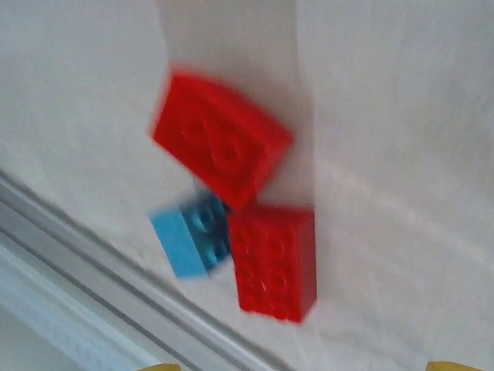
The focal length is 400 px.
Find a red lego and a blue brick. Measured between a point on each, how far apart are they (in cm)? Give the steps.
Red lego: pixel (216, 131), depth ≈ 14.7 cm
Blue brick: pixel (191, 229), depth ≈ 16.3 cm
Gap across the image ≈ 3.9 cm
Depth gap = 16.3 − 14.7 = 1.6 cm
Total distance = √(gap across the image² + depth gap²) = √(3.9² + 1.6²) = 4.2 cm
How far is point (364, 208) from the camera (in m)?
0.159
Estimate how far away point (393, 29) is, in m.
0.129
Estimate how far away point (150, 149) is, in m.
0.194
